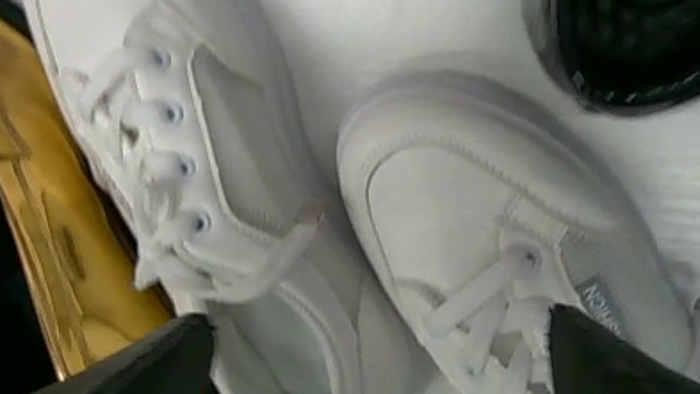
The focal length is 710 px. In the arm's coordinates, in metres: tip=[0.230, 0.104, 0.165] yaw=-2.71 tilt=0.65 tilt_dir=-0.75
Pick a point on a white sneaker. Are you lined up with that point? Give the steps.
White sneaker: pixel (490, 225)
Where the gripper would land if it went straight down: (469, 210)
Offset right in the image ≈ 0.007 m
Offset up in the image ≈ -0.006 m
Image right, in the arm's axes = (cos(yaw), sin(yaw)) = (cos(-2.71), sin(-2.71)) = (-0.908, -0.418)
Image up, in the arm's axes = (-sin(yaw), cos(yaw)) = (0.418, -0.908)
Move = offset right × image right + offset up × image up = 0.007 × (-0.908, -0.418) + (-0.006) × (0.418, -0.908) = (-0.009, 0.003) m
New position = tip + move = (0.230, 0.104) + (-0.009, 0.003) = (0.221, 0.107) m
Distance to move = √((-0.009)² + 0.003²) = 0.009 m
Lined up (within 0.02 m)? 0.009 < 0.02, so yes
